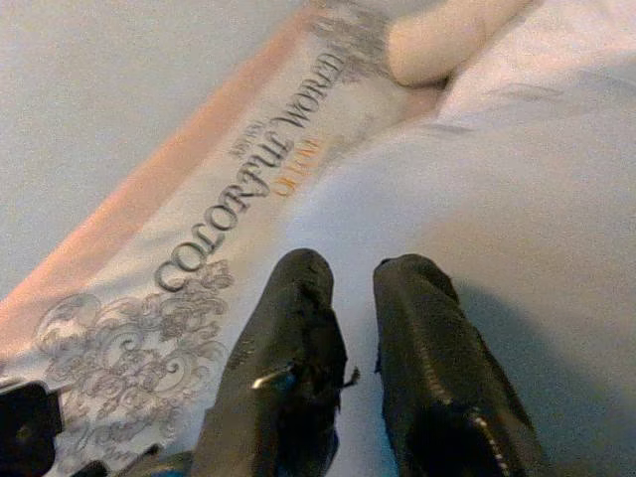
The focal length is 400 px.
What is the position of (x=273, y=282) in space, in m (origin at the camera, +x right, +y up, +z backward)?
(-0.010, -0.010, -0.087)

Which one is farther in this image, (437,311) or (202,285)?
(202,285)

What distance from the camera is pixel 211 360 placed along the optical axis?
64.4 centimetres

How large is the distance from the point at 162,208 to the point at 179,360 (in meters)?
0.28

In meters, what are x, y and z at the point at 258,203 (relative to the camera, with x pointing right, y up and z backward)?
(-0.113, 0.062, -0.769)

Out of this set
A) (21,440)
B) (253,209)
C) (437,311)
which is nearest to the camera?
(437,311)

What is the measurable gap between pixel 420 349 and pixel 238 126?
84.3cm

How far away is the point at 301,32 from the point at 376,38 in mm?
195

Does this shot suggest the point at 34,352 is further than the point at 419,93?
No

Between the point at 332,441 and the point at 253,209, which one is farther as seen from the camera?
the point at 253,209

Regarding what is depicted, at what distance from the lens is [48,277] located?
2.172 feet

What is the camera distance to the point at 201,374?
0.63 meters

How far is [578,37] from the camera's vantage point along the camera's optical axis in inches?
22.89

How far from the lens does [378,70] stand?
100.5 cm

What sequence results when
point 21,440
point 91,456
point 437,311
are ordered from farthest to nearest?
point 91,456 > point 21,440 > point 437,311

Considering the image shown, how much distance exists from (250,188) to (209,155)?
11.3 centimetres

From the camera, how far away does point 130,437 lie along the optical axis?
0.58 meters

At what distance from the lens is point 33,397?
0.20 m

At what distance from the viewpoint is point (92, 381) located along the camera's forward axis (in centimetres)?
60.6

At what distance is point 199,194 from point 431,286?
0.73m

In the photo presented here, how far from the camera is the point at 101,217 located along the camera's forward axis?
0.72m

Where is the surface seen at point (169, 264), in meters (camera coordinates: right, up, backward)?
(-0.256, -0.051, -0.692)

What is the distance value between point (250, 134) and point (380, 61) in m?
0.42
